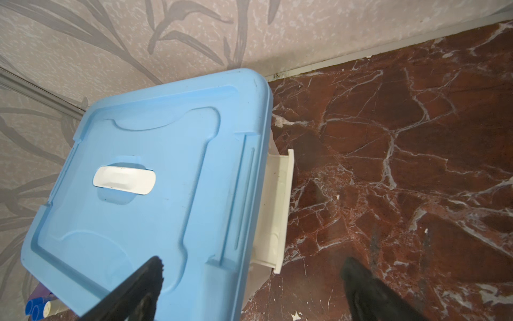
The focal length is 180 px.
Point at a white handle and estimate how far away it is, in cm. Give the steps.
Location: (121, 178)
Opposite edges: (122, 190), (126, 167)
Span in the image = sqrt((126 - 122)^2 + (190 - 167)^2) = 23 px
True span ≈ 2.4 cm
Depth = focal length * true span / span in the image = 180 * 2.4 / 23 = 18.8 cm
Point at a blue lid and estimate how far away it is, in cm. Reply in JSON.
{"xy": [187, 129], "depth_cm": 18.7}
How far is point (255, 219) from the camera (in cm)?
13.9
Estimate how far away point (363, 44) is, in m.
0.348
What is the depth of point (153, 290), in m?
0.086
